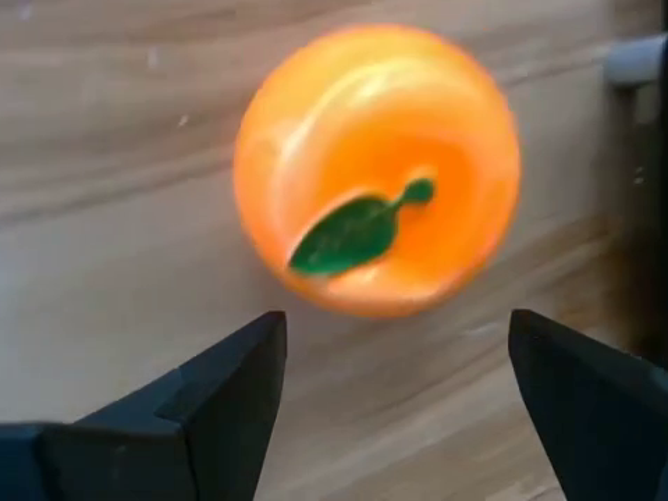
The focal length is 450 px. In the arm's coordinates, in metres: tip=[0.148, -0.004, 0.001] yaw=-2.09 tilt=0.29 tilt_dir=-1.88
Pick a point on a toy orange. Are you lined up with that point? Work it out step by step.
Toy orange: pixel (379, 167)
Going straight down, the gripper lands at: (381, 302)
Offset right in the image ≈ -0.014 m
Offset up in the image ≈ 0.041 m
Image right, in the arm's axes = (cos(yaw), sin(yaw)) = (cos(-2.09), sin(-2.09)) = (-0.496, -0.868)
Image up, in the arm's axes = (-sin(yaw), cos(yaw)) = (0.868, -0.496)
Move = offset right × image right + offset up × image up = -0.014 × (-0.496, -0.868) + 0.041 × (0.868, -0.496) = (0.043, -0.008) m
New position = tip + move = (0.148, -0.004) + (0.043, -0.008) = (0.191, -0.012) m
Distance to move = √(0.043² + (-0.008)²) = 0.044 m
Lined up (within 0.02 m)? 0.044 ≥ 0.02, so no
